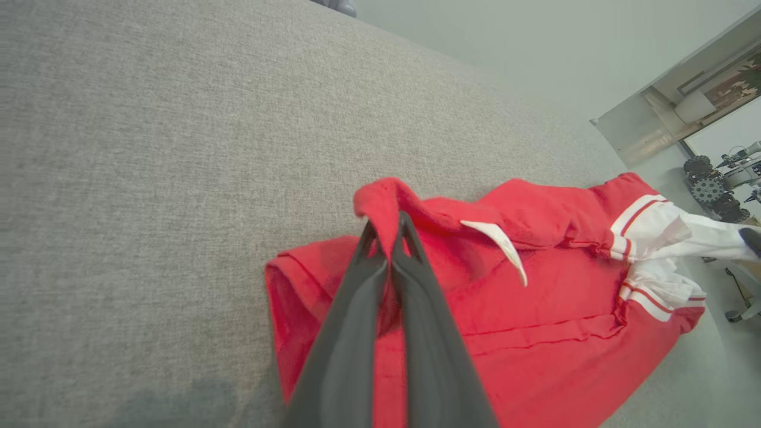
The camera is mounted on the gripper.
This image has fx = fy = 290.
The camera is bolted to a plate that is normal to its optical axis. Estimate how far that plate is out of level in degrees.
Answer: about 39 deg
